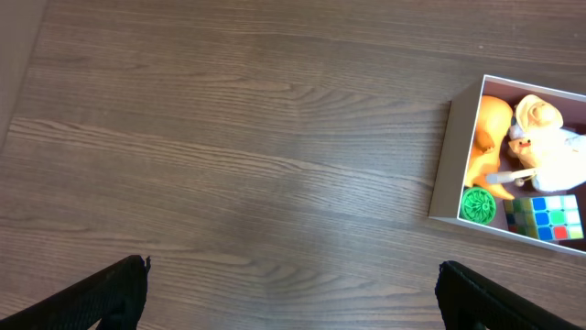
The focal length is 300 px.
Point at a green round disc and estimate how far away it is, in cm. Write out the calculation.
Position in the image: (479, 204)
Edges: (473, 221), (484, 189)
Apparent span = sqrt((484 - 473)^2 + (221 - 189)^2) = 34 px
Physical span: about 4.5 cm
Distance from the camera = focal length * physical span / apparent span = 300 * 4.5 / 34 = 39.7 cm
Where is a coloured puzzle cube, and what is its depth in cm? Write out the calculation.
Position in the image: (542, 216)
Edges: (542, 197), (545, 240)
Apparent span = sqrt((545 - 542)^2 + (240 - 197)^2) = 43 px
Physical span: about 5.5 cm
Distance from the camera = focal length * physical span / apparent span = 300 * 5.5 / 43 = 38.4 cm
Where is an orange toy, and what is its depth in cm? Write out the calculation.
Position in the image: (495, 113)
Edges: (487, 96), (489, 191)
Apparent span = sqrt((489 - 487)^2 + (191 - 96)^2) = 95 px
Physical span: about 13.2 cm
Distance from the camera = focal length * physical span / apparent span = 300 * 13.2 / 95 = 41.7 cm
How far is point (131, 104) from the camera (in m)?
0.50
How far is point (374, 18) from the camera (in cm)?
50.0
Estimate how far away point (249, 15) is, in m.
0.51
